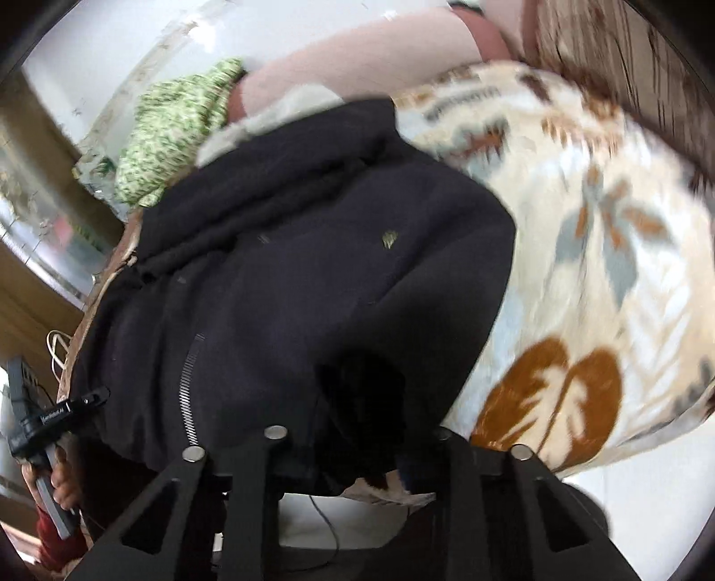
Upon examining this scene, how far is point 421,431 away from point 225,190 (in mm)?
288

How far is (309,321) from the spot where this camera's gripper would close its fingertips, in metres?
0.040

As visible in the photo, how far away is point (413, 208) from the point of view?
6.35 inches

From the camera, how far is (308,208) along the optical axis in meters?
0.237

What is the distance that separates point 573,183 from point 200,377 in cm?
33.0

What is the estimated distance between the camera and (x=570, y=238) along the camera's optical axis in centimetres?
14.0

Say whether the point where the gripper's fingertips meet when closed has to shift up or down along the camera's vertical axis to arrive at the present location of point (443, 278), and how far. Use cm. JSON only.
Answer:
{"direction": "up", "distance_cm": 5.0}

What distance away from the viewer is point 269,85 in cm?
51.2

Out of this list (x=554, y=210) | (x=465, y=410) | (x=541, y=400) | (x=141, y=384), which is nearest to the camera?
(x=541, y=400)

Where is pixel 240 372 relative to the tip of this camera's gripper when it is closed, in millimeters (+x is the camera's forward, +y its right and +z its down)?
(15, -65, 0)

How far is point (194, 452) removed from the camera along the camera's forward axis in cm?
6.4

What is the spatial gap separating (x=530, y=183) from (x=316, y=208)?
189mm

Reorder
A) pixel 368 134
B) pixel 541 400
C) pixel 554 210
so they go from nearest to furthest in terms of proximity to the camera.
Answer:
pixel 541 400, pixel 554 210, pixel 368 134

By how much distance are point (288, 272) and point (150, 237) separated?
276 mm

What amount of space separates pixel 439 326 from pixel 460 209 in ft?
0.237

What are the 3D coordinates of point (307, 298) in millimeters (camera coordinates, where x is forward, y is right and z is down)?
(150, -25, -6)

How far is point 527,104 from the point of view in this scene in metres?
0.266

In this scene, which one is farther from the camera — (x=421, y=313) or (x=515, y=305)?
(x=515, y=305)

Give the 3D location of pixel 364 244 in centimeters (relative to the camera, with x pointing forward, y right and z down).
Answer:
(15.9, 0.7, -3.8)

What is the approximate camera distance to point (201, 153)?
1.462ft

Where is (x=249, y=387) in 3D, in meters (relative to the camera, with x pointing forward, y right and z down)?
(0.139, -0.057, 0.043)

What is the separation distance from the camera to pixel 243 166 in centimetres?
24.5

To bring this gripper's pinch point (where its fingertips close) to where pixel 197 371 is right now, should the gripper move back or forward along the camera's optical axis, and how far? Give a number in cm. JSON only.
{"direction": "forward", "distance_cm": 3.5}

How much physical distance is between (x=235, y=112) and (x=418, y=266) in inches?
29.94

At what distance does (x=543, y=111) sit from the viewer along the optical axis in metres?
0.246

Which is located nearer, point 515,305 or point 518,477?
point 518,477

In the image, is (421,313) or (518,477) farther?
(421,313)
